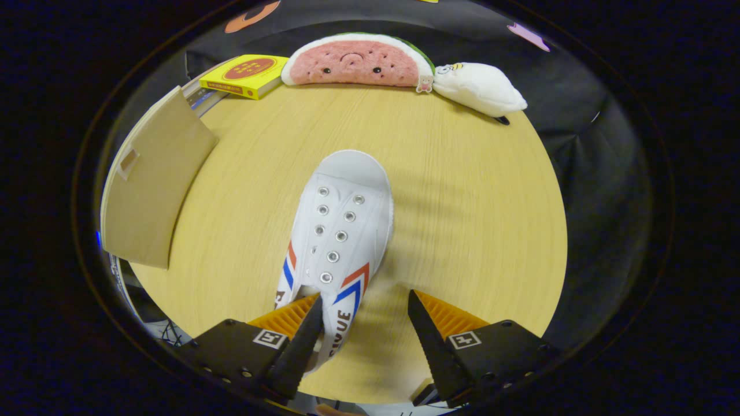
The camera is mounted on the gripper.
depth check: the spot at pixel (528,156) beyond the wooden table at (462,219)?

yes

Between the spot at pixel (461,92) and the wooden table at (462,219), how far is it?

25.0 centimeters

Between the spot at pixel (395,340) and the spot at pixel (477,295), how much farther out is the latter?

2.3 centimeters

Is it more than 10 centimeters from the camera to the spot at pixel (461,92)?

yes

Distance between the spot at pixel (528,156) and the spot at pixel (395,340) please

40.1 centimeters

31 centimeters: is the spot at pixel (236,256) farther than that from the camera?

no

